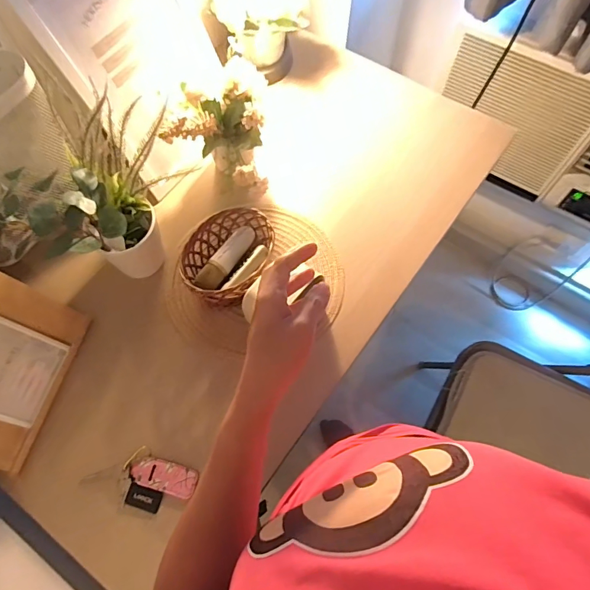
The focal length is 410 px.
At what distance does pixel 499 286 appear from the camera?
1402 millimetres

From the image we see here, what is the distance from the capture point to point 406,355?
4.209 feet

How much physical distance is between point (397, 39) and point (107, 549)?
49.81 inches

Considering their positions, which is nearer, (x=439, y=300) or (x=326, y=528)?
(x=326, y=528)

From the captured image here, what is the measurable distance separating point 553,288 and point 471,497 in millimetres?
1334

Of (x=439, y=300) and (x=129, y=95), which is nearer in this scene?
(x=129, y=95)

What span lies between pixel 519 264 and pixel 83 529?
1.416 meters

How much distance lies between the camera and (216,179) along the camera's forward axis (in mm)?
767

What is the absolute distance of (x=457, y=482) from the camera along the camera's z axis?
24.8 centimetres

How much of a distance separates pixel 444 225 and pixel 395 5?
0.640 meters

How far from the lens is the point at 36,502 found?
1.715 feet

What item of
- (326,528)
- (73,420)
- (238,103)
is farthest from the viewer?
(238,103)

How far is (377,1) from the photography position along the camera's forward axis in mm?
978

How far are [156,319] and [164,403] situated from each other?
0.139m

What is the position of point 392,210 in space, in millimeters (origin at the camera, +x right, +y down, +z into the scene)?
(170, -143, 759)

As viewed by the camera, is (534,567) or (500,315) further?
(500,315)

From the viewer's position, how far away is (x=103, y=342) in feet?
2.071

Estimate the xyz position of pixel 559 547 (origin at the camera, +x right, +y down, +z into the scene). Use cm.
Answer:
(12.7, 12.2, 18.9)

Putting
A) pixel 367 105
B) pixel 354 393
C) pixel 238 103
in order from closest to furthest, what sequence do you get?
1. pixel 238 103
2. pixel 367 105
3. pixel 354 393

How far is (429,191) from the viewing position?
75.5 cm

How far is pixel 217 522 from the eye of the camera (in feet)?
1.047

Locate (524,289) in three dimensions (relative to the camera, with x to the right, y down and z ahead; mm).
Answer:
(751, -6, 1406)

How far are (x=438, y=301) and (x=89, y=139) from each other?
1110mm
